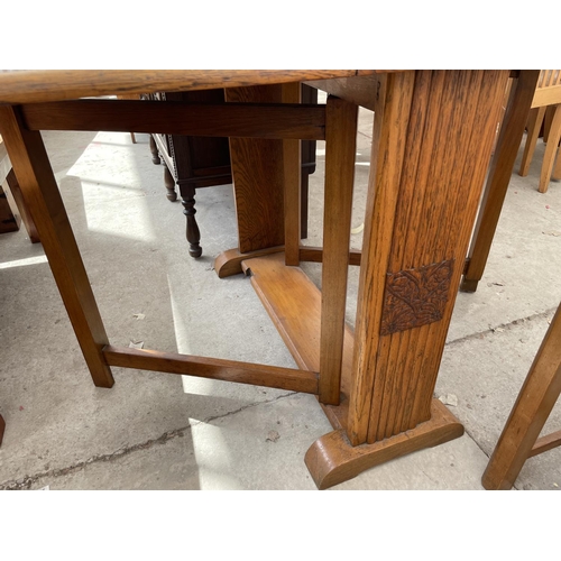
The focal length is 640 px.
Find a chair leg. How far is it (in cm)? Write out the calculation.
Location: (531, 138)
Edge pixels: (522, 176), (540, 107)
Span in pixels = sqrt((540 - 522)^2 + (176 - 107)^2) = 71 px
True span ≈ 31.9 cm
Depth = focal length * true span / span in pixels = 640 * 31.9 / 71 = 287.5 cm
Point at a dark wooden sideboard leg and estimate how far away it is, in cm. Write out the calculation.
Location: (191, 221)
Edge pixels: (186, 185), (196, 256)
Span in pixels = sqrt((196 - 186)^2 + (256 - 185)^2) = 72 px
True span ≈ 24.0 cm
Depth = focal length * true span / span in pixels = 640 * 24.0 / 72 = 213.3 cm
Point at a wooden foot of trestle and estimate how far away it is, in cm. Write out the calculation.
Location: (366, 457)
Edge pixels: (307, 468), (459, 422)
Span in pixels = sqrt((459 - 307)^2 + (468 - 422)^2) = 159 px
True span ≈ 34.5 cm
Depth = focal length * true span / span in pixels = 640 * 34.5 / 159 = 138.9 cm
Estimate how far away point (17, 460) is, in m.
1.47
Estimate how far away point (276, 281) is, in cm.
201.1
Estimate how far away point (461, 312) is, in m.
1.94
